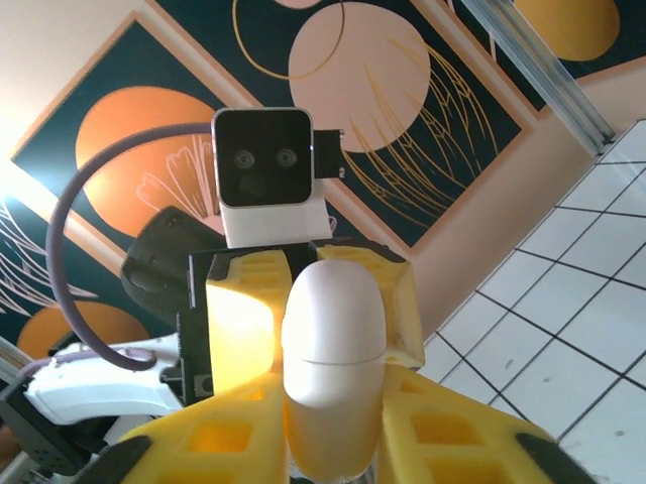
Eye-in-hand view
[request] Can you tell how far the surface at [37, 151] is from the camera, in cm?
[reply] 66.2 cm, roughly.
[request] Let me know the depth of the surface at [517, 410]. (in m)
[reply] The surface at [517, 410] sits about 0.467 m away.
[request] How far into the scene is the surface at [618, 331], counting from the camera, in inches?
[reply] It's roughly 17.3 in from the lens.
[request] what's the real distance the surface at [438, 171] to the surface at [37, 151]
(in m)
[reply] Somewhere around 0.699 m.
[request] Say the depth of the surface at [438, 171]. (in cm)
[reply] The camera is 74.3 cm from the surface at [438, 171].
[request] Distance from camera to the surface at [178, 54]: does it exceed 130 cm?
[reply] No.
